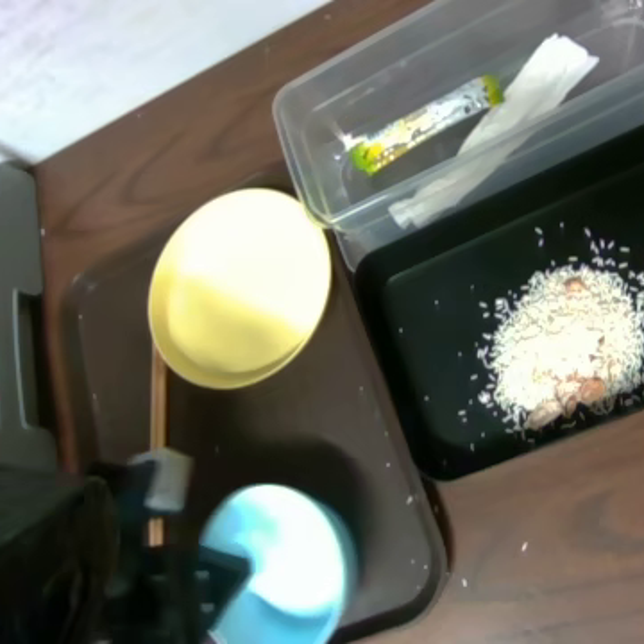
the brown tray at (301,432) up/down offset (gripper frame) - down by 21.4 centimeters
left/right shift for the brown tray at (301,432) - left by 7.9 centimeters
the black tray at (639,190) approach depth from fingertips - 37.6 centimeters
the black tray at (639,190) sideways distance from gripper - right by 18.7 centimeters
